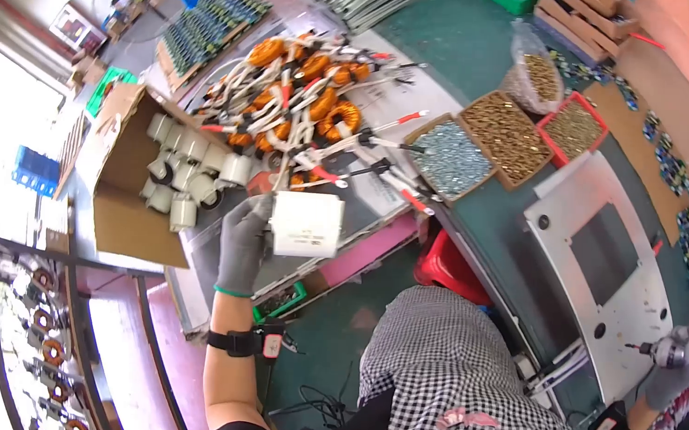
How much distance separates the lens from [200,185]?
0.712m

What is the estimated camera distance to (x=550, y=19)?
1.821 ft

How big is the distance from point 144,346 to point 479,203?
4.653ft

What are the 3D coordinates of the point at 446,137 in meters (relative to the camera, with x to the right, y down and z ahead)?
(0.234, -0.174, 0.604)

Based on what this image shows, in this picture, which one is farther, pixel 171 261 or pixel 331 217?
pixel 171 261

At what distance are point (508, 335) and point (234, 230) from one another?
64.8 cm

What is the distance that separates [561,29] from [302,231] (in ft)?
3.120

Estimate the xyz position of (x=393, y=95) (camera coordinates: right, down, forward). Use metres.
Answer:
(0.127, -0.300, 0.670)

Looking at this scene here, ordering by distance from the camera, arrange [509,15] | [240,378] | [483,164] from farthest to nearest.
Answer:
[509,15] → [483,164] → [240,378]

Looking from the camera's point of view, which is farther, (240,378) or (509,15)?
(509,15)

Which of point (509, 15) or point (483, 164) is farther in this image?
point (509, 15)

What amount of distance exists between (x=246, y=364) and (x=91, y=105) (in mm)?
2367

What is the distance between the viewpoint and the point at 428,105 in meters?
0.629

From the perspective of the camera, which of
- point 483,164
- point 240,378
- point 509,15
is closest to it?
point 240,378

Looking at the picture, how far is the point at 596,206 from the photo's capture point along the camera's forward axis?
0.361 meters

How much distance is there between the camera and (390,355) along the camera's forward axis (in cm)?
47.3

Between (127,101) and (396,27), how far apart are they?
2.599 ft

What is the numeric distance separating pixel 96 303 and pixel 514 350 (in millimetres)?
1884

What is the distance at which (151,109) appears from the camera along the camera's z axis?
26.93 inches

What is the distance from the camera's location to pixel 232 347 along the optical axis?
317 mm

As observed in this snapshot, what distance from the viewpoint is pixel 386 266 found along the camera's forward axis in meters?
1.282

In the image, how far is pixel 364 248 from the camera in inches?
39.96

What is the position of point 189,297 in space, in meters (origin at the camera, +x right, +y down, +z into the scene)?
(-0.450, 0.250, 0.726)
